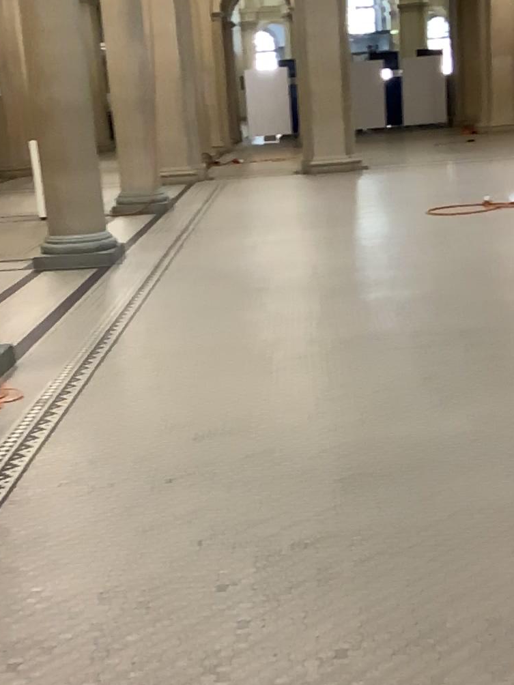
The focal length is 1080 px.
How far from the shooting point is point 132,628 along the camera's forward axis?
3120 millimetres

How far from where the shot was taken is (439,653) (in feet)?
9.32

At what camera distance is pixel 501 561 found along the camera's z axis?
132 inches

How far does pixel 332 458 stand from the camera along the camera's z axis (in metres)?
4.37

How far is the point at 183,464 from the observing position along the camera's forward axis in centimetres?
444

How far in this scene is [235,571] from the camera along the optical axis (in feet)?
11.3

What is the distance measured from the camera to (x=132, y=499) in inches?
161
